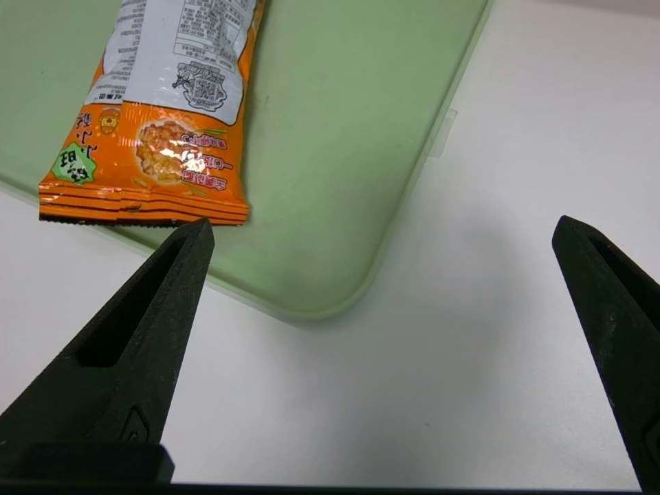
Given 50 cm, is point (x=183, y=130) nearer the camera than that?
Yes
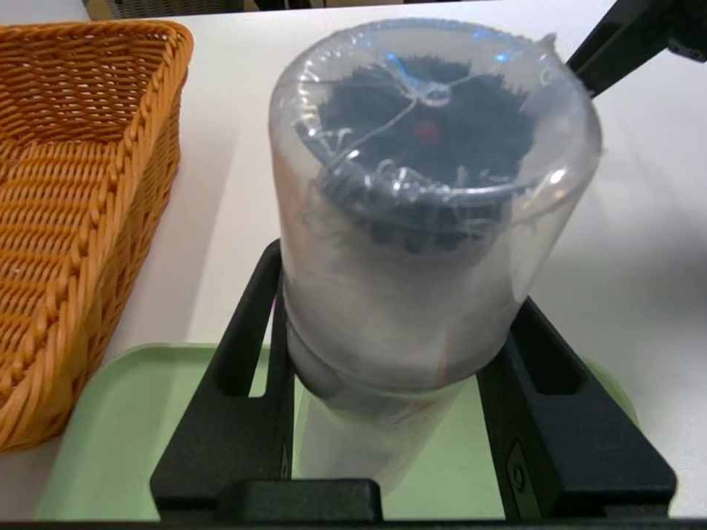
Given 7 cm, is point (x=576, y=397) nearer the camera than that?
No
